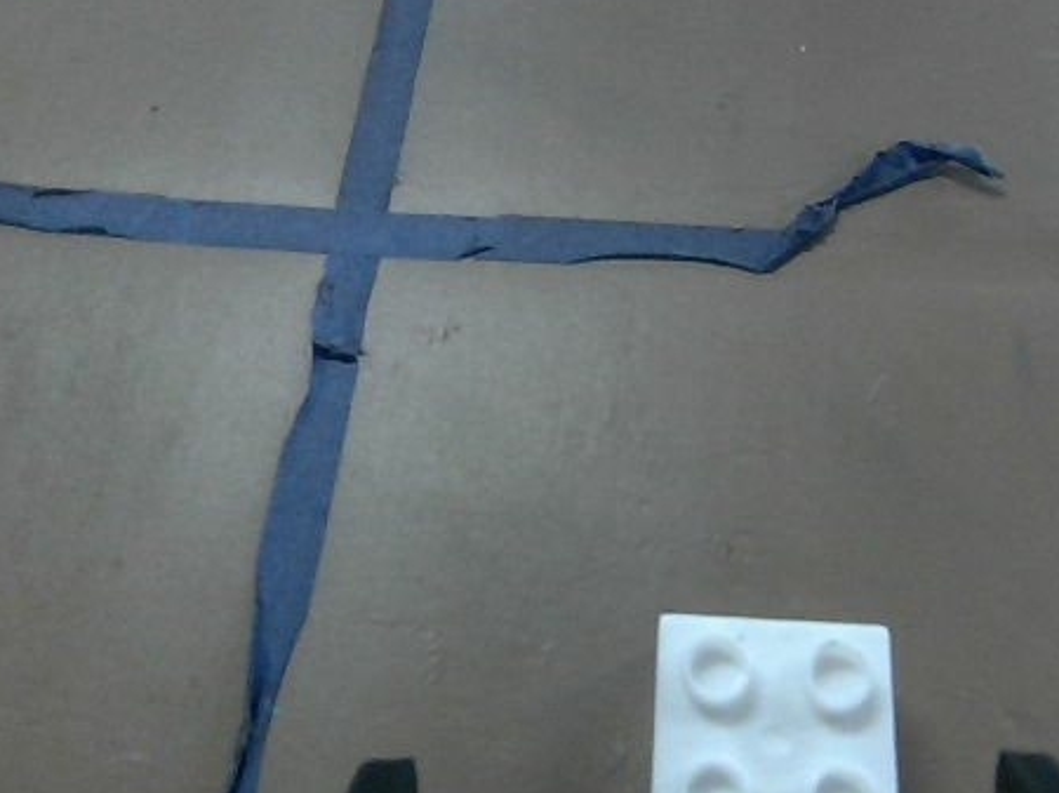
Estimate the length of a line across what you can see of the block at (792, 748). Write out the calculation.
Real span ≈ 3.1 cm
Endpoints: (655, 743), (895, 753)
Span in the image = √((895 − 655)² + (753 − 743)²) = 240 px
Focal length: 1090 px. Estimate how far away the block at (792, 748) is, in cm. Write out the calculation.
Depth = focal length × real span ÷ span in the image = 1090 × 3.1 ÷ 240 = 14.1 cm
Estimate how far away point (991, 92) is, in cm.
21.9
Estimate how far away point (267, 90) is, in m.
0.220
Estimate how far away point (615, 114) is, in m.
0.218
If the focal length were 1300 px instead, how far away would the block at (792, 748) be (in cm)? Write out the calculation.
Depth = focal length × real span ÷ span in the image = 1300 × 3.1 ÷ 240 = 16.8 cm
